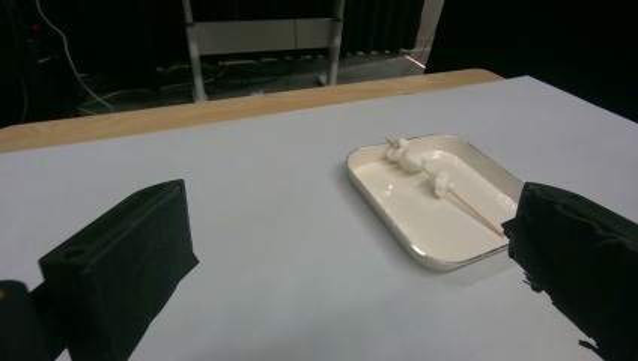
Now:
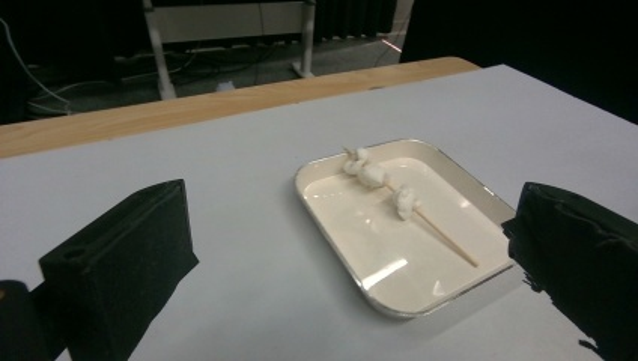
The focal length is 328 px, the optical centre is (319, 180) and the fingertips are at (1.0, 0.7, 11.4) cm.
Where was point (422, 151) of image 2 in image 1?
[453, 145]
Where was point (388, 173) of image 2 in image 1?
[426, 160]
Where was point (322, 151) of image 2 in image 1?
[364, 142]
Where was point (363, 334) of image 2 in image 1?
[410, 280]
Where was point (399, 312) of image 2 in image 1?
[442, 260]
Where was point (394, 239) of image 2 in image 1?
[432, 214]
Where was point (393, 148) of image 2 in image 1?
[428, 141]
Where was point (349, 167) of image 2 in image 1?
[392, 154]
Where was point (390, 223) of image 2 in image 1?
[428, 201]
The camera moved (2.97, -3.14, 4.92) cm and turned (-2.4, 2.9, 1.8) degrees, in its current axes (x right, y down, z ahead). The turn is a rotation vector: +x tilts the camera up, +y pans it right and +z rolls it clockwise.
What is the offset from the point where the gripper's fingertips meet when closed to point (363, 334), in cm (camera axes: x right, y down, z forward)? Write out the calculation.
Match in image 1: (410, 280)
Lens distortion: small
Without the rotation = (410, 280) rotated by (2.4, -2.9, -1.8) degrees = (394, 261)
Disparity in y = 261 - 334 = -73 px
Pixels from centre = 261 - 180 = 81 px
Depth = (focal length · move down - pixels from centre · move ahead) / disparity = (328 · (-3.14) - 81 · 4.92) / (-73) = (-1029.92 - 398.52) / (-73) = -1428.44 / (-73) = 19.6 cm
Right of the camera = (x - centre x) · depth / focal length = (363 - 319) · 19.6 / 328 = 2.6 cm
Down from the camera = (y - centre y) · depth / focal length = (334 - 180) · 19.6 / 328 = 9.2 cm
Offset = (right, down, depth) - fingertips = (2.6, 9.2, 19.6) - (1.0, 0.7, 11.4) = (1.6, 8.5, 8.2) cm
Would the fingertips close on that exact spot? no
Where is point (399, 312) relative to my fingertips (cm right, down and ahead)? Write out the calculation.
Match in image 1: (442, 260)
Lens distortion: small
Without the rotation = (442, 260) rotated by (2.4, -2.9, -1.8) degrees = (425, 241)
Disparity in y = 241 - 312 = -71 px
Pixels from centre = 241 - 180 = 61 px
Depth = (focal length · move down - pixels from centre · move ahead) / disparity = (328 · (-3.14) - 61 · 4.92) / (-71) = (-1029.92 - 300.12) / (-71) = -1330.04 / (-71) = 18.7 cm
Right of the camera = (x - centre x) · depth / focal length = (399 - 319) · 18.7 / 328 = 4.6 cm
Down from the camera = (y - centre y) · depth / focal length = (312 - 180) · 18.7 / 328 = 7.5 cm
Offset = (right, down, depth) - fingertips = (4.6, 7.5, 18.7) - (1.0, 0.7, 11.4) = (3.6, 6.8, 7.3) cm
Would the fingertips close on that exact spot? no
